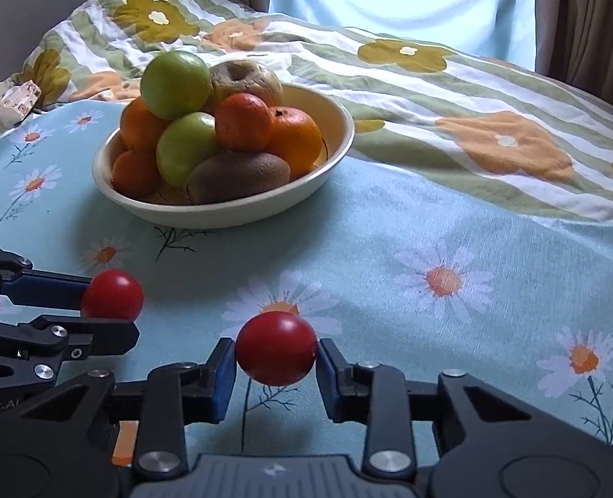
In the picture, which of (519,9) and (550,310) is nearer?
(550,310)

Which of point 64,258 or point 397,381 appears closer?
point 397,381

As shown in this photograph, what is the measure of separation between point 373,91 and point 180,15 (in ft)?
2.912

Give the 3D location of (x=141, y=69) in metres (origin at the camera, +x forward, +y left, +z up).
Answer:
(1.008, 0.479, 0.539)

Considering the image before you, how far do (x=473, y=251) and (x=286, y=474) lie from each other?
0.212m

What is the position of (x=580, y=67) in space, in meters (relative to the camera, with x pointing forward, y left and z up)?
(0.967, -0.929, 0.599)

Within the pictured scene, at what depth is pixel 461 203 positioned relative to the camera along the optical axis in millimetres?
267

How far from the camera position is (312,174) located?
0.759ft

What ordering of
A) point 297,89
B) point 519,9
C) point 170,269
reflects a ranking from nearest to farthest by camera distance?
1. point 170,269
2. point 297,89
3. point 519,9

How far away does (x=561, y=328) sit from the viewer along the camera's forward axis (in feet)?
0.618

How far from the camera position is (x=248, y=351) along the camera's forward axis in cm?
13.0

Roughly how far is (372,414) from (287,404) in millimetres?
103

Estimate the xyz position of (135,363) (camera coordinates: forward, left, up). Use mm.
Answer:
(182, 87, -59)

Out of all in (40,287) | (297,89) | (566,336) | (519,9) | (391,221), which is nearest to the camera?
(40,287)

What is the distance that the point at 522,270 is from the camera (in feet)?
0.724

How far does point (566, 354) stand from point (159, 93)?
0.303 meters

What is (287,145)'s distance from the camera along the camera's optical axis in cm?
25.4

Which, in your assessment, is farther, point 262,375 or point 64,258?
point 64,258

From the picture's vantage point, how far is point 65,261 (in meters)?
0.235

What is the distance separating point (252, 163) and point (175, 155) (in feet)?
0.191

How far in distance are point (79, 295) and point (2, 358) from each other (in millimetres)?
80

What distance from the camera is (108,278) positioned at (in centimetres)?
17.1

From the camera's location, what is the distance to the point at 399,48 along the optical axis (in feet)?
3.254
